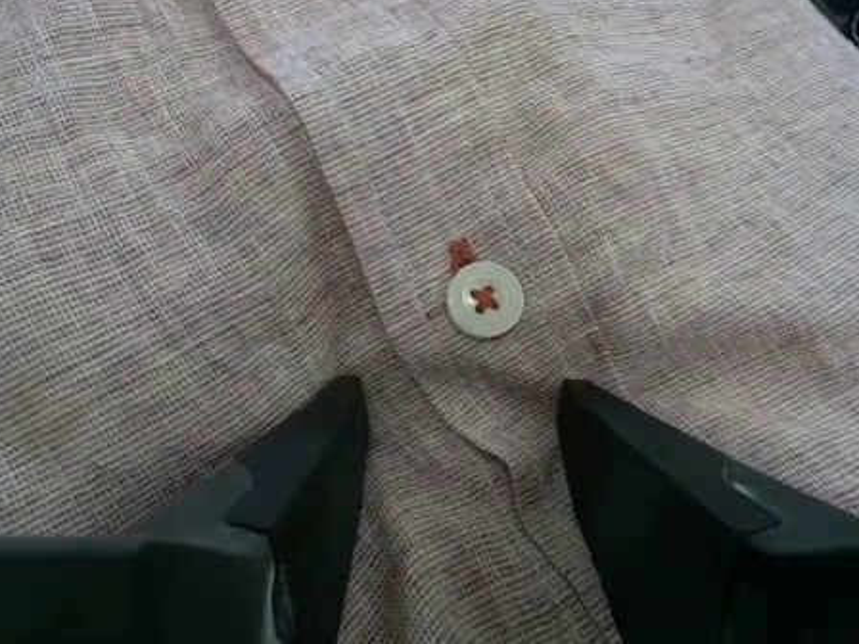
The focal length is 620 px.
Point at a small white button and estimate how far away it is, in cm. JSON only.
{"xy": [486, 299], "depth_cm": 10.5}
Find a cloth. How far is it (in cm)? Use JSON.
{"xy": [150, 158], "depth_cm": 11.2}
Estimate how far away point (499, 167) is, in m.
0.11
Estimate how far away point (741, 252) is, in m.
0.11
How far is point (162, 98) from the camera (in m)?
0.12
